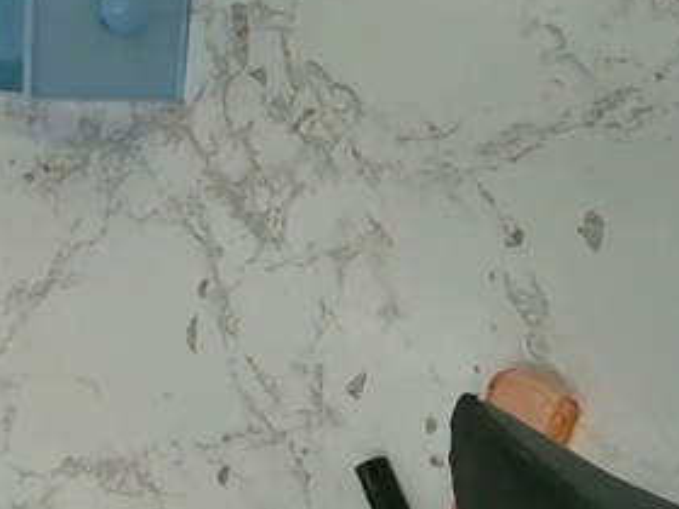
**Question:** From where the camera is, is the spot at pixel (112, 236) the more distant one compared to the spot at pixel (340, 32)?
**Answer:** yes

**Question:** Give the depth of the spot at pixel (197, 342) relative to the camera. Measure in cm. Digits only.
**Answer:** 40.6

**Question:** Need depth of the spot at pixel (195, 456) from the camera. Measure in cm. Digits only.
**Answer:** 40.8

